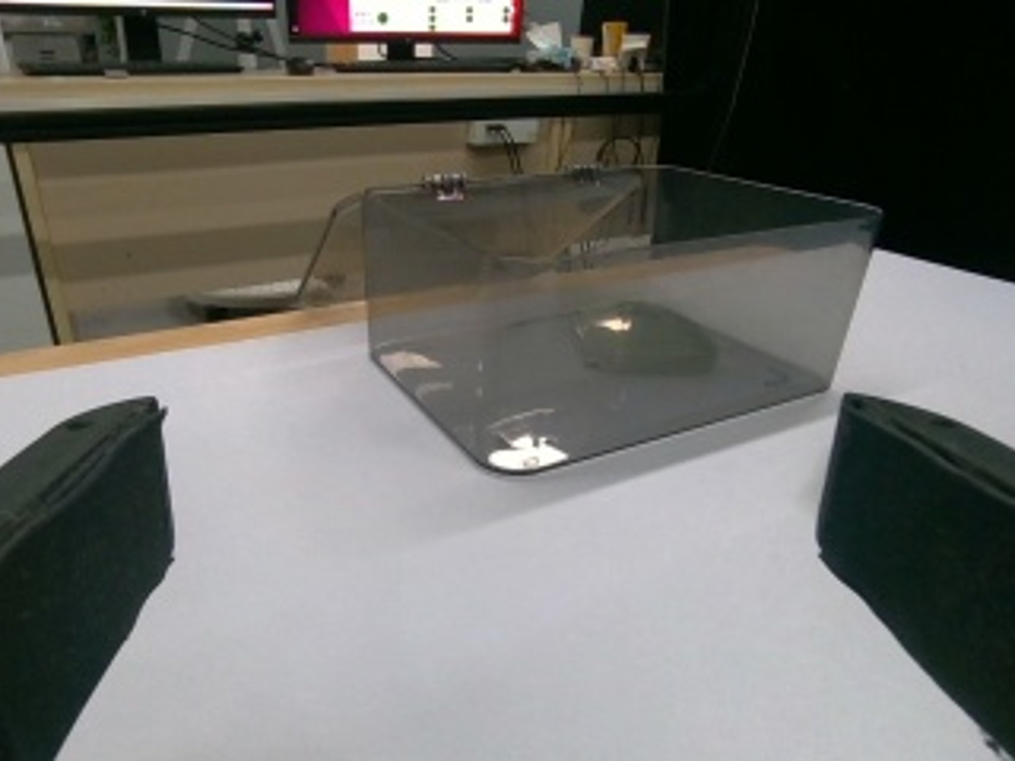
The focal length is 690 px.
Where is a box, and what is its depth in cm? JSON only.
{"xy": [613, 305], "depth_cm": 28.4}
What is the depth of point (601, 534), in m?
0.27
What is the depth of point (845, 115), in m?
1.40
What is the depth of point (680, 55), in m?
1.42
